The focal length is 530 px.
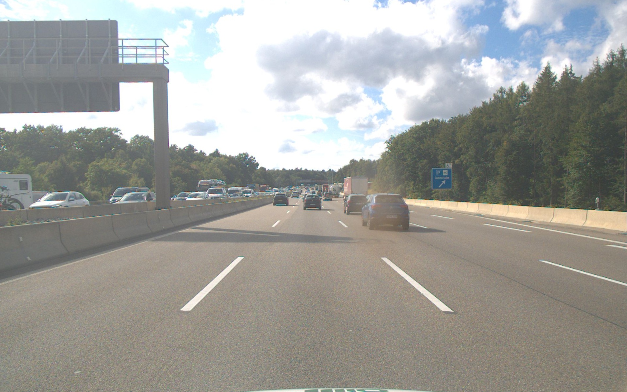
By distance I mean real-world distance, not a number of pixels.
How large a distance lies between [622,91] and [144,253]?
211 feet

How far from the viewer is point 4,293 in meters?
8.05

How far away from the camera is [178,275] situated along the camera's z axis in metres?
10.00

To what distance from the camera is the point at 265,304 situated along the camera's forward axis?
7.38 metres

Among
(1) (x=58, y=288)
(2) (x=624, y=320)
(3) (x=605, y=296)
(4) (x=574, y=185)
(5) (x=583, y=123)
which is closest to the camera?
(2) (x=624, y=320)

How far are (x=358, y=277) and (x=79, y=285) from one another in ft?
16.0

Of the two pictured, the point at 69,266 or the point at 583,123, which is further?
the point at 583,123

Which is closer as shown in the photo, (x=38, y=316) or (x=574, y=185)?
(x=38, y=316)

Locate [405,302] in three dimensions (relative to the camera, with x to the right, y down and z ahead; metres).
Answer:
(1.24, 1.50, 7.58)

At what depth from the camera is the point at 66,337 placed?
224 inches

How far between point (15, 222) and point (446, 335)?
10.0 m

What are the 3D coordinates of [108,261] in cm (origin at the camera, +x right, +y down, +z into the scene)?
(-476, 150, 1197)

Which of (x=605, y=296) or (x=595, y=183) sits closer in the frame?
(x=605, y=296)

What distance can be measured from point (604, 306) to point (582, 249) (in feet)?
27.6

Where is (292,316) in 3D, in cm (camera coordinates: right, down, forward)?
(-33, 149, 667)

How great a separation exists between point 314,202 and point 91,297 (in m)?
41.7

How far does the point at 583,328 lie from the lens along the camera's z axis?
6.13 m

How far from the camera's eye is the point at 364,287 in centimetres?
891

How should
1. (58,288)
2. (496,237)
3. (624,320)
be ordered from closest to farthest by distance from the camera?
(624,320), (58,288), (496,237)

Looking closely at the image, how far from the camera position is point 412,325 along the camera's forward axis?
6.34 meters

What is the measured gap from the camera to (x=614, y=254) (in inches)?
540

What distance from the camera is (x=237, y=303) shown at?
24.5 feet

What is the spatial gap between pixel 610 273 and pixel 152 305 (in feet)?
28.3
